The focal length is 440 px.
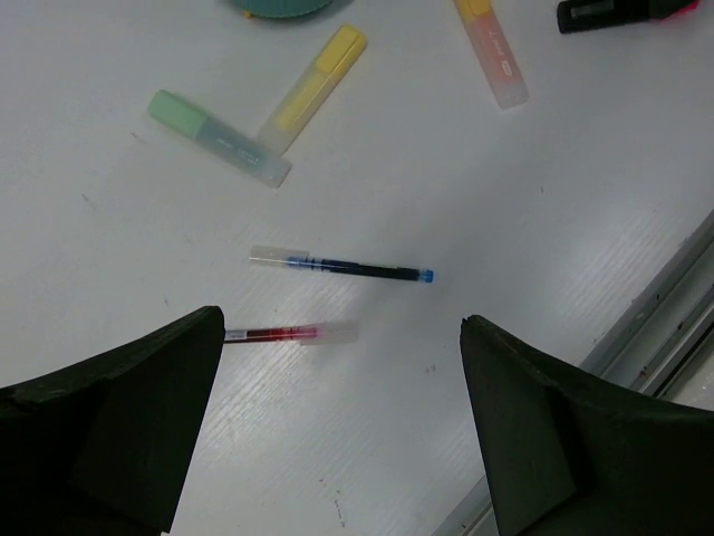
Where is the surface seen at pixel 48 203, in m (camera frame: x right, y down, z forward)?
(-0.248, -0.055, 0.349)

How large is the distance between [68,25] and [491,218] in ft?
1.247

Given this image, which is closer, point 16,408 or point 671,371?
point 16,408

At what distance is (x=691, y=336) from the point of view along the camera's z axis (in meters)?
0.335

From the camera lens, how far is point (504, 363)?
10.4 centimetres

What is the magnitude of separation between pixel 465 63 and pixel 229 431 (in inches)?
13.58

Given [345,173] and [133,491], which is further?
[345,173]

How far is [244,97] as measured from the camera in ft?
1.153

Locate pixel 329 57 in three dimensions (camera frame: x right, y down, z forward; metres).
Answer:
(-0.021, -0.167, 0.340)

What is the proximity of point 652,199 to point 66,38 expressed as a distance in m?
0.491

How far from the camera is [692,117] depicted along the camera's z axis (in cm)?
34.4

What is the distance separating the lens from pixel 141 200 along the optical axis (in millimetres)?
348

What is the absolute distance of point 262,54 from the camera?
35.4 cm

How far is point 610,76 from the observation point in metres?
0.348

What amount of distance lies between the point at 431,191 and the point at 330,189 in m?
0.079

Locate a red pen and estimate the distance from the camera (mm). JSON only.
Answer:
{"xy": [279, 333], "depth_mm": 334}

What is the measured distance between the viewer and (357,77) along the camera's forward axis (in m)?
0.351

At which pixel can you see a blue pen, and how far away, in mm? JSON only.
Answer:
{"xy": [357, 269], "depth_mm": 337}

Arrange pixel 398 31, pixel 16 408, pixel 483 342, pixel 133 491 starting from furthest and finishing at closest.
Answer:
pixel 398 31, pixel 483 342, pixel 133 491, pixel 16 408
